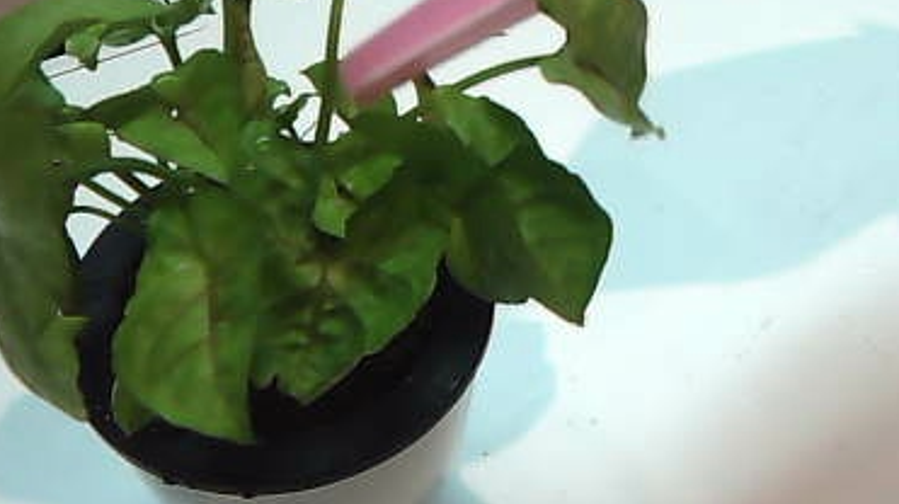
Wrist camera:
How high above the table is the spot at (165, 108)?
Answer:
21.1 cm.
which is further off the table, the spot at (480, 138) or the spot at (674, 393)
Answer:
The spot at (480, 138).
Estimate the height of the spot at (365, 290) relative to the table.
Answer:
19.8 cm.
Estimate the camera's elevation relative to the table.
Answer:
40.8 cm.
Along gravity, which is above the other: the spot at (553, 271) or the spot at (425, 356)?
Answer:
The spot at (553, 271).
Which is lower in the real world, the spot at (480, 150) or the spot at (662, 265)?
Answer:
The spot at (662, 265).
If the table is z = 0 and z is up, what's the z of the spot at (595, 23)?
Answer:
21.7 cm.
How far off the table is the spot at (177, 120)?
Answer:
21.2 cm.
